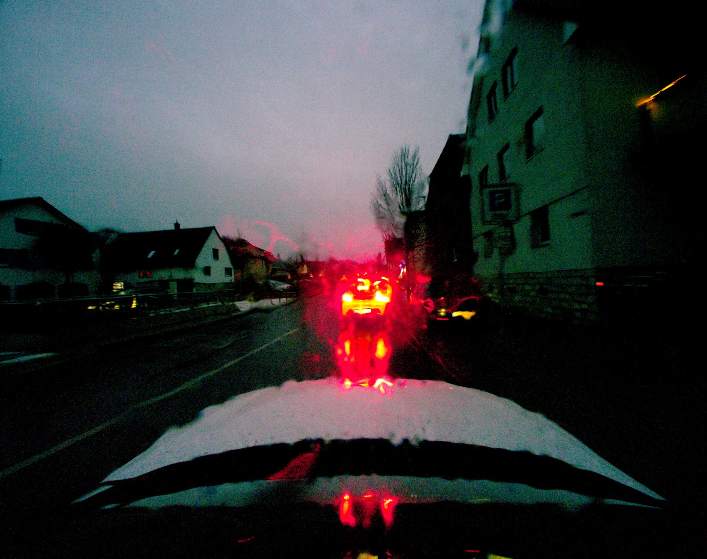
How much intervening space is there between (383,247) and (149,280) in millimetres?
32587

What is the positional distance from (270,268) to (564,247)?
211 ft

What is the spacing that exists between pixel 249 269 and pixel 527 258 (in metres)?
50.2

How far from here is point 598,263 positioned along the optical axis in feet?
20.3

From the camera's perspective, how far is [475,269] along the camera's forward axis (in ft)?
45.5

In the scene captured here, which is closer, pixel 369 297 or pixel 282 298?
pixel 369 297

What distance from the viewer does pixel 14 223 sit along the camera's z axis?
57.1 ft

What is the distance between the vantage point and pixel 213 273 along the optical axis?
35.8 meters

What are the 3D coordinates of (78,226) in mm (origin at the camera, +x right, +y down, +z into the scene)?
(-21810, -3953, 20623)

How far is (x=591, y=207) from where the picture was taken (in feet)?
20.4

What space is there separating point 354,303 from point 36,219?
24.6 metres

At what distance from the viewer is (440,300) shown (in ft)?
24.4

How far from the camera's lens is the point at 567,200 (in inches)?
273

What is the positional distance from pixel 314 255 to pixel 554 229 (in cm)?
3076

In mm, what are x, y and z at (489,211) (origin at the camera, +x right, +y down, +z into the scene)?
(3037, -1516, 6127)

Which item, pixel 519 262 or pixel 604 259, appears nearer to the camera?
pixel 604 259

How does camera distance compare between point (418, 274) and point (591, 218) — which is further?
point (418, 274)

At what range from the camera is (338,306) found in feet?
31.3

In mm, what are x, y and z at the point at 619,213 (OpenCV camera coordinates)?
(6059, -1490, 6145)

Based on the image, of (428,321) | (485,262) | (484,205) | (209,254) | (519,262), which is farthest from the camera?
(209,254)

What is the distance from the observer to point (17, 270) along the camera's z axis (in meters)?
17.5

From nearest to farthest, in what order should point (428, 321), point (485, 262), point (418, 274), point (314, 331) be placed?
point (428, 321) → point (314, 331) → point (485, 262) → point (418, 274)

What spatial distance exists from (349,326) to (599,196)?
7.65 m
